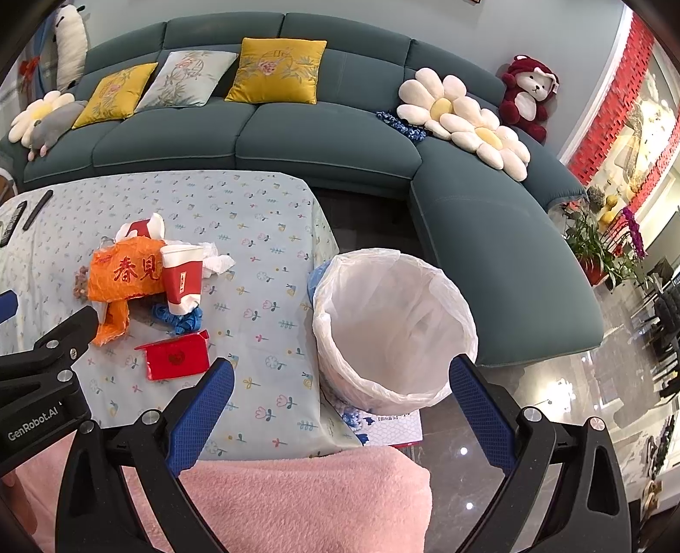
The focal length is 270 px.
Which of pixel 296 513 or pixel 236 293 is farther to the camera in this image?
pixel 236 293

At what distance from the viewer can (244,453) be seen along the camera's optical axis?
0.240 metres

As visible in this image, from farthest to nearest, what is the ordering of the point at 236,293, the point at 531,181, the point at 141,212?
the point at 531,181, the point at 141,212, the point at 236,293

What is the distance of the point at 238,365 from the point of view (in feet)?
0.997

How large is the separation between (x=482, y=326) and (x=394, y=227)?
78.0 cm

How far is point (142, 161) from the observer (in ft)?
2.456

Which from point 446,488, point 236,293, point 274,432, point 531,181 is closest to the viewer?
point 274,432

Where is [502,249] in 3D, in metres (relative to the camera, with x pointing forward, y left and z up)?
(0.644, -0.449, 0.078)

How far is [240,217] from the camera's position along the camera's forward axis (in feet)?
1.513

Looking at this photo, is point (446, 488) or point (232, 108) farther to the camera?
point (232, 108)

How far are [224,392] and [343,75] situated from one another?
4.811ft

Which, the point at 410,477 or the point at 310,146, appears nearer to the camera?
the point at 410,477

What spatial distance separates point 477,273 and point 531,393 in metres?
0.742

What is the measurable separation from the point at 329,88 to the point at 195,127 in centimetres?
69.2

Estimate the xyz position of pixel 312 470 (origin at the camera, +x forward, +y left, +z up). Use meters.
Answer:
(0.212, 0.028, -0.190)

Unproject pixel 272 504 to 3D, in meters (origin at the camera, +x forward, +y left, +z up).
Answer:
(0.165, 0.061, -0.199)

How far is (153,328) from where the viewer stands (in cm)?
30.0

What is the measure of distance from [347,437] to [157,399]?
0.267 m

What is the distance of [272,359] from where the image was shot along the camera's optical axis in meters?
0.319

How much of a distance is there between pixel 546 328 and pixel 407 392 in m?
0.436

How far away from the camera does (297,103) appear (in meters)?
1.004

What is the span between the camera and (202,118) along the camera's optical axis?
0.820 metres

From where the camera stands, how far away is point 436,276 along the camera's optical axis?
0.439 metres
